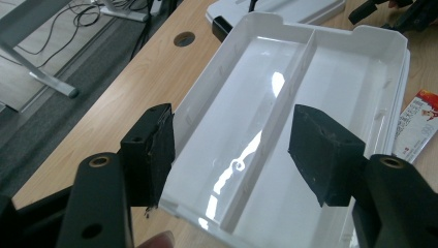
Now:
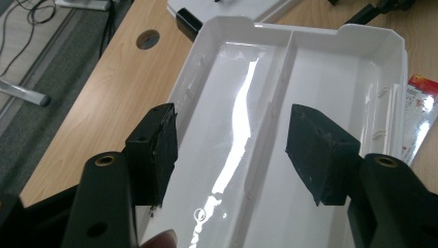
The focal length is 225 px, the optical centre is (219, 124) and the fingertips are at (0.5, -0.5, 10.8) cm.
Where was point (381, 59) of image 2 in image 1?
[388, 58]
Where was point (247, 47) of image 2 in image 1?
[274, 42]
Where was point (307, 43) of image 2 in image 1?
[326, 42]
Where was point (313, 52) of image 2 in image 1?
[330, 50]
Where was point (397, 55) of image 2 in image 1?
[400, 54]
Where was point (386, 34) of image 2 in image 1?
[393, 35]
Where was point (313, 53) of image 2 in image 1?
[330, 51]
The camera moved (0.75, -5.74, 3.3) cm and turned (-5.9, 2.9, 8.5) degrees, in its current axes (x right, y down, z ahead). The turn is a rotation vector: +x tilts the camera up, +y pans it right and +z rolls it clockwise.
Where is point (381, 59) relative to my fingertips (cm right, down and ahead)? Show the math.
Same point in image 1: (388, 58)
Lens distortion: small
Corrected for the turn = (388, 58) rotated by (5.9, -2.9, -8.5) degrees = (364, 11)
Shift in y = 11 - 59 = -48 px
Pixels from centre = 11 - 124 = -113 px
Depth = (focal length * move down - pixels from centre * move ahead) / shift = (225 * (-5.74) - (-113) * 3.3) / (-48) = (-1291.5 - (-372.9)) / (-48) = -918.6 / (-48) = 19.1 cm
Right of the camera: about 14.0 cm
Down from the camera: about -5.6 cm
From the fingertips = (right, down, depth) - fingertips = (14.0, -5.6, 19.1) - (0.5, -0.5, 10.8) = (13.5, -5.1, 8.3) cm
If I closed now, would that point be between the fingertips? no
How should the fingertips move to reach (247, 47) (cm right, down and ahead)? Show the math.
Same point in image 1: (274, 42)
Lens distortion: small
Corrected for the turn = (274, 42) rotated by (5.9, -2.9, -8.5) degrees = (249, 9)
Shift in y = 9 - 47 = -38 px
Pixels from centre = 9 - 124 = -115 px
Depth = (focal length * move down - pixels from centre * move ahead) / shift = (225 * (-5.74) - (-115) * 3.3) / (-38) = (-1291.5 - (-379.5)) / (-38) = -912 / (-38) = 24.0 cm
Right of the camera = (x - centre x) * depth / focal length = (247 - 219) * 24.0 / 225 = 3.0 cm
Down from the camera = (y - centre y) * depth / focal length = (47 - 124) * 24.0 / 225 = -8.2 cm
From the fingertips = (right, down, depth) - fingertips = (3.0, -8.2, 24.0) - (0.5, -0.5, 10.8) = (2.5, -7.7, 13.2) cm
If I closed now, would that point be between the fingertips? no
